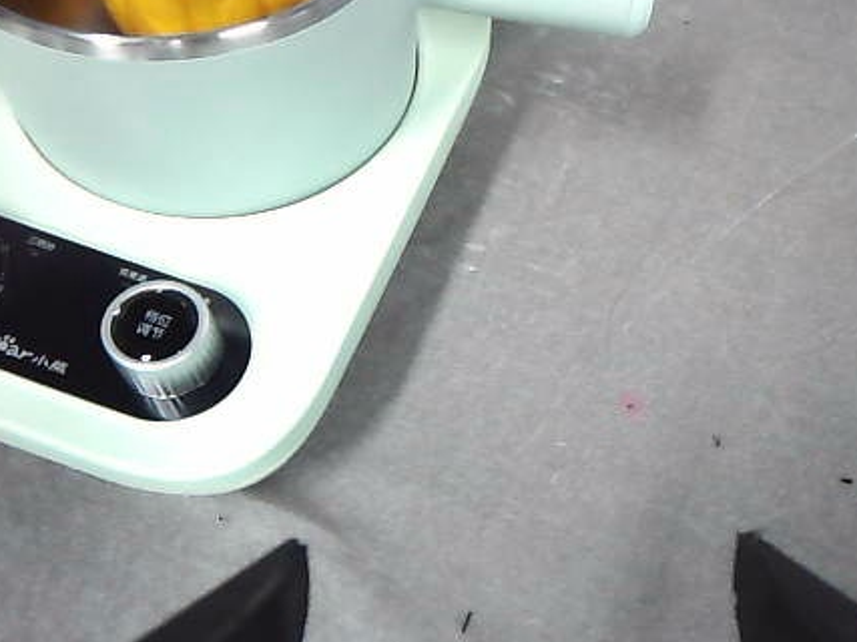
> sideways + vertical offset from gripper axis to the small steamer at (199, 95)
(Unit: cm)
9.6 centimetres left, 4.5 centimetres up
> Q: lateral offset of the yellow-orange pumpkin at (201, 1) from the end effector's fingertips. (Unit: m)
0.112 metres left
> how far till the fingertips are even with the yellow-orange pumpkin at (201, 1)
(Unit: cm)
about 23.9 centimetres
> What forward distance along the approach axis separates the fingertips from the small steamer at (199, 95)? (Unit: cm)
about 17.8 centimetres
